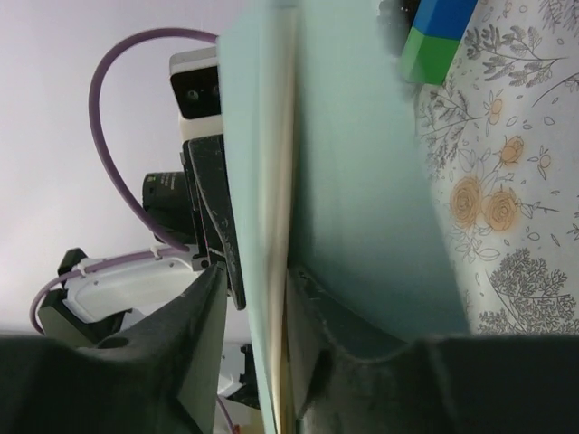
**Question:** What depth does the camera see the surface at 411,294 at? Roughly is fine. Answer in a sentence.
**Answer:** I'd estimate 0.12 meters.

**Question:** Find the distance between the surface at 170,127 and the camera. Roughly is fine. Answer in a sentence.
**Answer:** It's roughly 0.72 meters from the lens.

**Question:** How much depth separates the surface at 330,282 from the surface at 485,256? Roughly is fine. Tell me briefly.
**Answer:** Roughly 0.15 meters.

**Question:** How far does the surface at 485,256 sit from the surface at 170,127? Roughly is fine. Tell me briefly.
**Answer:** About 0.60 meters apart.

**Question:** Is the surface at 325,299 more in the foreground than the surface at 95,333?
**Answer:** Yes

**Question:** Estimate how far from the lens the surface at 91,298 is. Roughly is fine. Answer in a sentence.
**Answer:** Its depth is about 0.42 meters.

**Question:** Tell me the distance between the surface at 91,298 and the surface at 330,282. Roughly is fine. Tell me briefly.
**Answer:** Somewhere around 0.38 meters.

